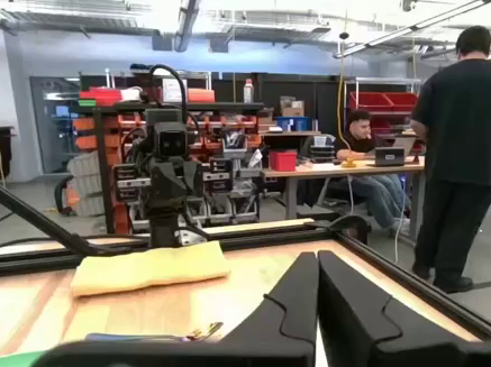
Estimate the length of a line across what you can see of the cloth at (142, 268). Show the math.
Actual size ≈ 24.4 cm
Endpoints: (74, 278), (225, 258)
Size in the image = √((225 − 74)² + (278 − 258)²) = 152 px
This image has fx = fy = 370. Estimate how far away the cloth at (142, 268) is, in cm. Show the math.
Depth = focal length × actual size ÷ size in the image = 370 × 24.4 ÷ 152 = 59.4 cm
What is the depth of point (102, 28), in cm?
488.9
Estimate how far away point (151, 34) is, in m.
5.123
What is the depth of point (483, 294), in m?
2.371
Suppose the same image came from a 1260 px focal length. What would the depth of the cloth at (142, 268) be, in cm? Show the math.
Depth = focal length × actual size ÷ size in the image = 1260 × 24.4 ÷ 152 = 202.3 cm
